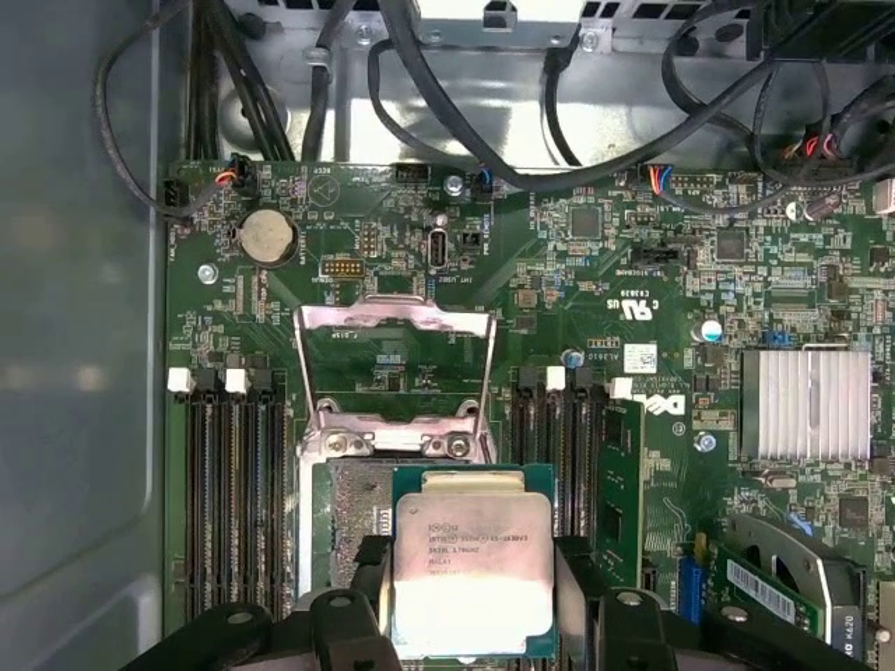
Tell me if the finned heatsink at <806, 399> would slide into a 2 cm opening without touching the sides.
no
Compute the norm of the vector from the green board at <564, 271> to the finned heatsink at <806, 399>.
roughly 10.3 cm
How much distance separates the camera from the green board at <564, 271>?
roughly 21.7 cm
